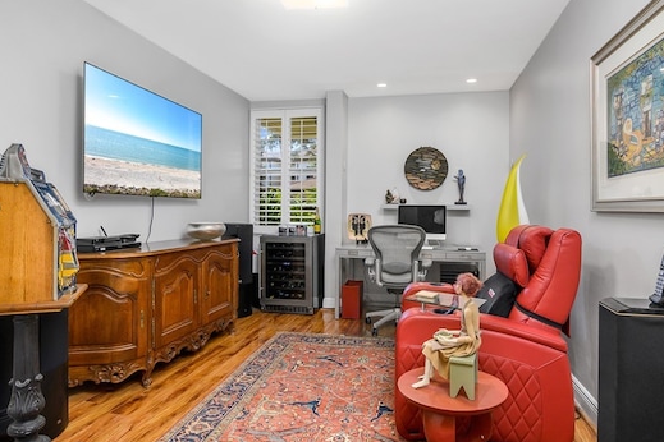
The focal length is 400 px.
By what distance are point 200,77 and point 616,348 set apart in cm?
403

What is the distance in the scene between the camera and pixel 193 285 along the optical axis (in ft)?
10.3

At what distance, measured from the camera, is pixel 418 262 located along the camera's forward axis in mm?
3836

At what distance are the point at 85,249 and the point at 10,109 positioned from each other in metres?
0.88

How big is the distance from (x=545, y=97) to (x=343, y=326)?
2739 mm

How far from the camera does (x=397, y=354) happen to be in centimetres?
203

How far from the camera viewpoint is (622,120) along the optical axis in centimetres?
182

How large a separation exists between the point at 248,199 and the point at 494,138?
3.08 m

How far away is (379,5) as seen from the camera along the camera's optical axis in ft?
8.50

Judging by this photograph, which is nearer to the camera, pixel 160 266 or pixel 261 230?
pixel 160 266

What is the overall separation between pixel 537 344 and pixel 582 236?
89cm

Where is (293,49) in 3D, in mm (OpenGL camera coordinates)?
(-322, 1466, -3359)

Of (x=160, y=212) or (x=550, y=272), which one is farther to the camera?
(x=160, y=212)

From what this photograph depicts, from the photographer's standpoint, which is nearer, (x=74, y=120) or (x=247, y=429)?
(x=247, y=429)

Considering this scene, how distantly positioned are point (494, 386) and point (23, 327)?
197 centimetres

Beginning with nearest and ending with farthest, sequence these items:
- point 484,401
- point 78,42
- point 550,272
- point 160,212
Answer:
point 484,401
point 550,272
point 78,42
point 160,212

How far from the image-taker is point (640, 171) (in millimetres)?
1691

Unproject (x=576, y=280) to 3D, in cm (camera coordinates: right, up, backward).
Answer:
(122, -29, -196)

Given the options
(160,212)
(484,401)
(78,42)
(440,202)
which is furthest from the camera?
(440,202)

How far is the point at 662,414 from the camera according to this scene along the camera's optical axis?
4.04 ft

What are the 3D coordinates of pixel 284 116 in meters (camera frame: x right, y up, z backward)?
(-0.59, 1.33, -5.04)

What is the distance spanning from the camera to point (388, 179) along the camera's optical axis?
4.81 m

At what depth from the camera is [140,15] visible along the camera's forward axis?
285cm
